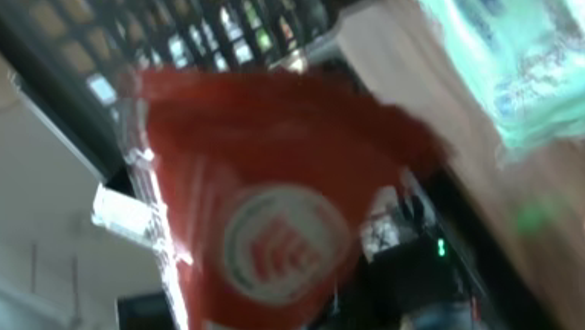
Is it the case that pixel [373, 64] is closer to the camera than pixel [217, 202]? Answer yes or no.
no
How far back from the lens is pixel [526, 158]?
around 0.291 m
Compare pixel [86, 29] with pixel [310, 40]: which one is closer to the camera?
pixel [86, 29]
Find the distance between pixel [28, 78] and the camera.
around 0.330 m
